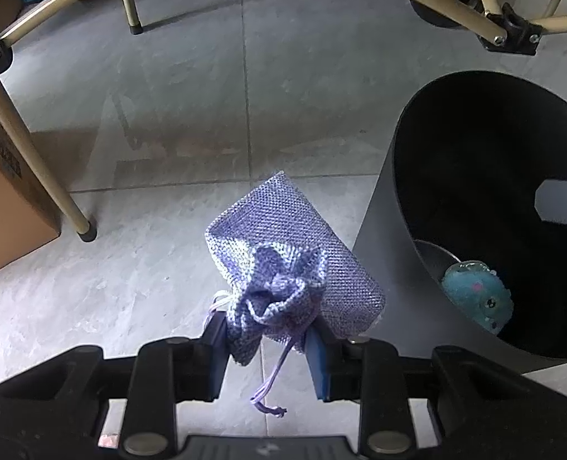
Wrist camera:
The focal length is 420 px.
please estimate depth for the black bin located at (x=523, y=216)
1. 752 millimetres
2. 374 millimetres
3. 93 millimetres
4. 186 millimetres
2. 374 millimetres
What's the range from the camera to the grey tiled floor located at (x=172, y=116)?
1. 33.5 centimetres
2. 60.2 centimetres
2. 60.2 centimetres
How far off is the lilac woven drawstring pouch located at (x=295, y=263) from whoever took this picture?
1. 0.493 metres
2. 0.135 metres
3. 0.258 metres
2. 0.135 metres
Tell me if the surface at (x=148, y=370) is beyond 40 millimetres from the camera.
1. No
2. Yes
2. Yes
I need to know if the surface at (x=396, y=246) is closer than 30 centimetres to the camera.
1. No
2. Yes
2. Yes
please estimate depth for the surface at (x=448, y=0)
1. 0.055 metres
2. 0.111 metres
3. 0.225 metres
3. 0.225 metres
